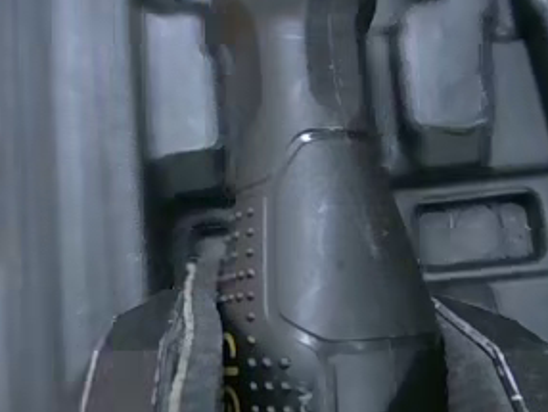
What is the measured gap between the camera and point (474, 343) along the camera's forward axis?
0.242ft

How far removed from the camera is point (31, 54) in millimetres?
135

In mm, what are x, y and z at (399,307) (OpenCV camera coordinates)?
(13, 11, 79)

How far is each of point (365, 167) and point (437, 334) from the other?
0.02m

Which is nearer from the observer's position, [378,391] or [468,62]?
[378,391]

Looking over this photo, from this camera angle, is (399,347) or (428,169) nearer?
(399,347)

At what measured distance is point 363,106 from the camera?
0.09 metres

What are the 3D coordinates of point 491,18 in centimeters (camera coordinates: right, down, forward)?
(4.0, -3.5, 14.1)

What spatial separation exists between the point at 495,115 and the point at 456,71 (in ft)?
0.04

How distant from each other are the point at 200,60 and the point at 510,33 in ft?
0.19

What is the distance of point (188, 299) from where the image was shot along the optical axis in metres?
0.08

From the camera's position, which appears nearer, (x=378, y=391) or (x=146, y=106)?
(x=378, y=391)

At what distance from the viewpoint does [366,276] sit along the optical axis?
0.08 metres

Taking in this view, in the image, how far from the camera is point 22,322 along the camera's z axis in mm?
125

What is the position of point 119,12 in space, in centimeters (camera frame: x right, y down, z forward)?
(-2.8, -3.4, 13.6)

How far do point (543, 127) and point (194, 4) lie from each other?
7.1 cm

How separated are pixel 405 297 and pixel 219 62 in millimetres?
74

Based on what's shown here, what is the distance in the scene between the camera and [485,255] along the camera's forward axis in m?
0.15

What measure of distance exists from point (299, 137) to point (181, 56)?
0.196ft

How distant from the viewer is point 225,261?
87 millimetres

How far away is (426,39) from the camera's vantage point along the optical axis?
0.452 feet
